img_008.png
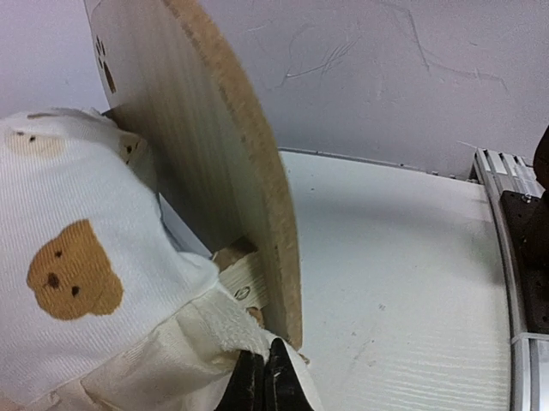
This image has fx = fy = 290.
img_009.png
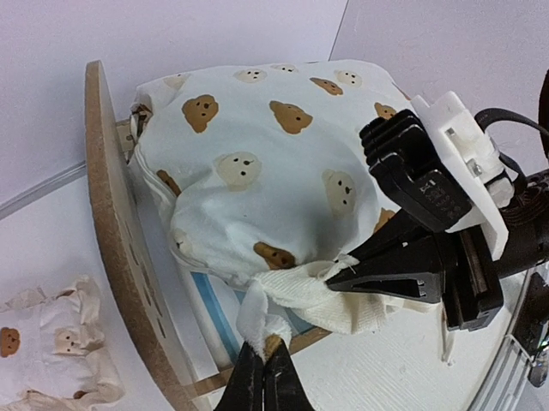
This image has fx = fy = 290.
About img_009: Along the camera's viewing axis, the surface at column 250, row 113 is 27.0cm out.
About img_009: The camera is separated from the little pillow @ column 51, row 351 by 22.9cm.
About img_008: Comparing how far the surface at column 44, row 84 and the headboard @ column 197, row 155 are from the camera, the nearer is the headboard @ column 197, row 155.
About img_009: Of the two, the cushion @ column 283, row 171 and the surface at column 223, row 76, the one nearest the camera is the cushion @ column 283, row 171.
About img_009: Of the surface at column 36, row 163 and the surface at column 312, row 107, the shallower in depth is the surface at column 312, row 107.
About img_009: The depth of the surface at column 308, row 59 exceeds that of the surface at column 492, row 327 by 33.8cm.
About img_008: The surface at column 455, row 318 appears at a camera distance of 20.7cm.
